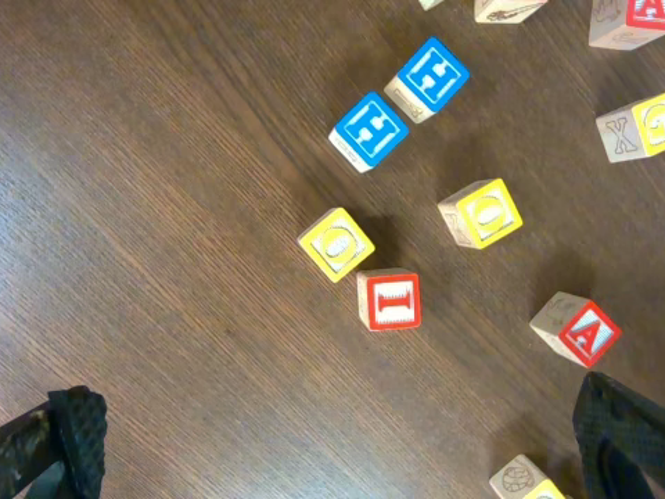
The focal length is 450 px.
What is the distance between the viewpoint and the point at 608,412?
7.7cm

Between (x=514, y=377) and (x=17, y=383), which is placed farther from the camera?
(x=514, y=377)

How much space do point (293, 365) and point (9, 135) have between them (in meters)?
0.210

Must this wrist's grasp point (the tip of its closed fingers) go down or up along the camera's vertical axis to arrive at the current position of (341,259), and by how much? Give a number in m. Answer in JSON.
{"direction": "up", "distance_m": 0.028}

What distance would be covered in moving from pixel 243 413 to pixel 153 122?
182mm

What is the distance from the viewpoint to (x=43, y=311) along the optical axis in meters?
0.257

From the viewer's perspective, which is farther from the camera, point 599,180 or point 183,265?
point 599,180

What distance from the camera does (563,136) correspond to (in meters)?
0.287

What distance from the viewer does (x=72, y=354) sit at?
0.856 ft

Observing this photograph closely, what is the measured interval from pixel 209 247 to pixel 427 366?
155mm

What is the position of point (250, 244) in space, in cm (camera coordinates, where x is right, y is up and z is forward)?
(-4.9, 0.3, 26.9)

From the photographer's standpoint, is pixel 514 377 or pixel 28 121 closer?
pixel 28 121

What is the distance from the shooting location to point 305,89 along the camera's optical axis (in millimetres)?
266

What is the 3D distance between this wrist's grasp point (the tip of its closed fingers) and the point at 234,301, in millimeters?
184

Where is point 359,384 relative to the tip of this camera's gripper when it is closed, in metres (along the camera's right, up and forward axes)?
(0.019, -0.051, 0.188)

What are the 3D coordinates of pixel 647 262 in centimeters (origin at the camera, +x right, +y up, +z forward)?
(21.0, -0.9, 30.0)

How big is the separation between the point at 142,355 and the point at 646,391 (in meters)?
0.332

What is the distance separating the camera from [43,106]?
9.82 inches

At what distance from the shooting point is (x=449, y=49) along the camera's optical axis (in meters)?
0.275

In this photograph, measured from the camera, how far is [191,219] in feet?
0.865

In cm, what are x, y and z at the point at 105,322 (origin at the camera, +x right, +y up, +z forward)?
(-13.4, -4.3, 26.2)

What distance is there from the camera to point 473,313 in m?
0.288

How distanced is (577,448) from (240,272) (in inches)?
8.30

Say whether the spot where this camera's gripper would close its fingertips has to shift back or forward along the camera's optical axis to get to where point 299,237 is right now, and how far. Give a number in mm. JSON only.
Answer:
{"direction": "forward", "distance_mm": 153}

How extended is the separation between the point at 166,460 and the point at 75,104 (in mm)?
217
